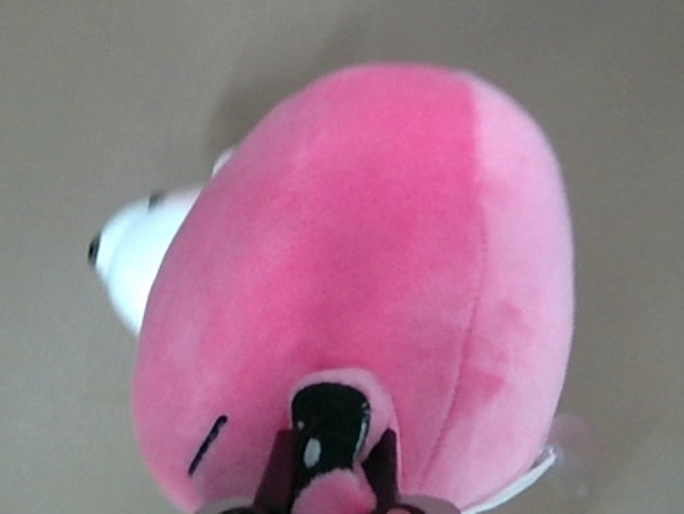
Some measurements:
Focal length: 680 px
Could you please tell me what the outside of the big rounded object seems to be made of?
Soft plush fabric
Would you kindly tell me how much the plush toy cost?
Sorry, I can't tell its price.
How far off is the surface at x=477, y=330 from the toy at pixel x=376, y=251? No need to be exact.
around 0.03 m
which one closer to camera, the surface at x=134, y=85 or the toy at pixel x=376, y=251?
the toy at pixel x=376, y=251
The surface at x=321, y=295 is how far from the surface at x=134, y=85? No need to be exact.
around 0.37 m
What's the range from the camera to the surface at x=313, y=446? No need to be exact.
around 0.14 m
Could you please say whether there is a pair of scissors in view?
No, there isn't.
